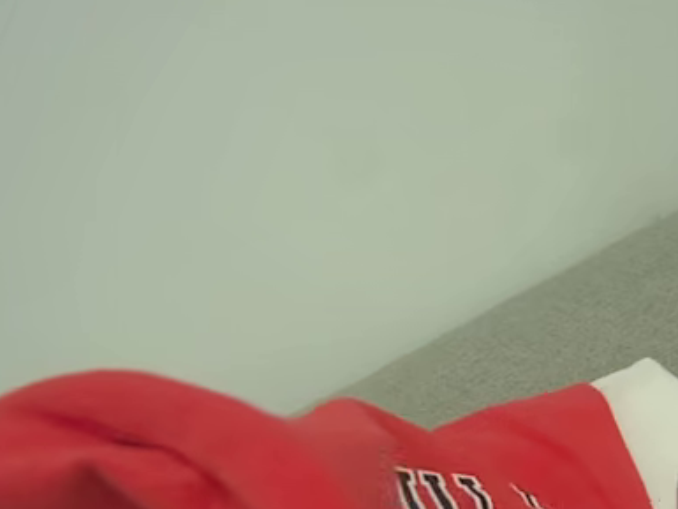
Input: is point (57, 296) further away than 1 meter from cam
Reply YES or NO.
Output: NO.
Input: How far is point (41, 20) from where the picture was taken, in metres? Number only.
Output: 0.419
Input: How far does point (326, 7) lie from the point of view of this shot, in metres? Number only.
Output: 0.452
